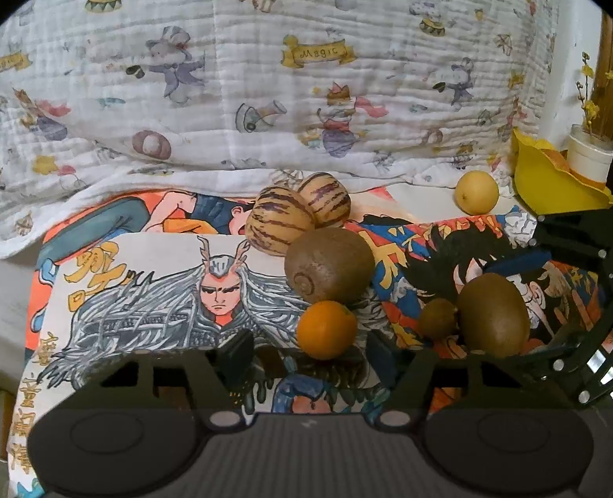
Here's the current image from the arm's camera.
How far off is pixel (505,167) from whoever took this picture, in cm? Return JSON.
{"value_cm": 40.0}

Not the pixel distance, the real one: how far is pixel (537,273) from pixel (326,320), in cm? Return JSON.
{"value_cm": 25.3}

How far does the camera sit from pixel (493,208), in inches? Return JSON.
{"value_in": 12.6}

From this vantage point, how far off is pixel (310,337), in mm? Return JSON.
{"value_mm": 150}

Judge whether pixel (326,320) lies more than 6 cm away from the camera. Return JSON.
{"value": true}

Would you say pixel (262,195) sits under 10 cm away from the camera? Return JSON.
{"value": false}

